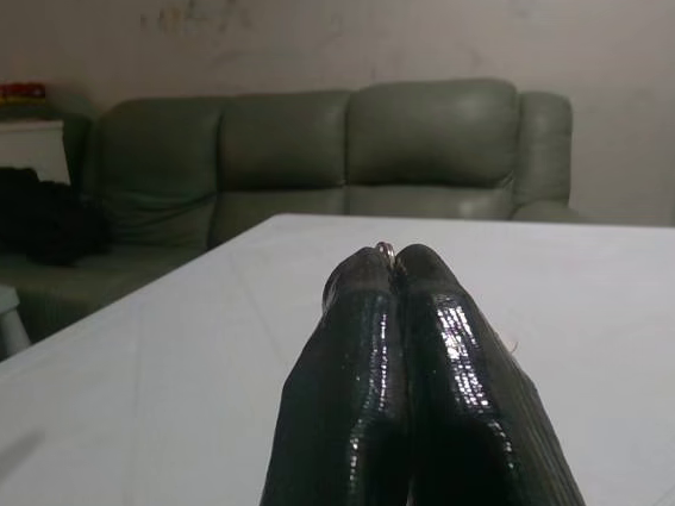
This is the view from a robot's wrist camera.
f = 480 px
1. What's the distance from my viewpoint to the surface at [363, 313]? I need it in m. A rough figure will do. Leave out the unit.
0.07
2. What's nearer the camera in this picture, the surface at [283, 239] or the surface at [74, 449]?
surface at [74, 449]
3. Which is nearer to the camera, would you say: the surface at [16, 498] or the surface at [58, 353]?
surface at [16, 498]
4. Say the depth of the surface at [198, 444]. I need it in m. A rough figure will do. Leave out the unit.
0.30
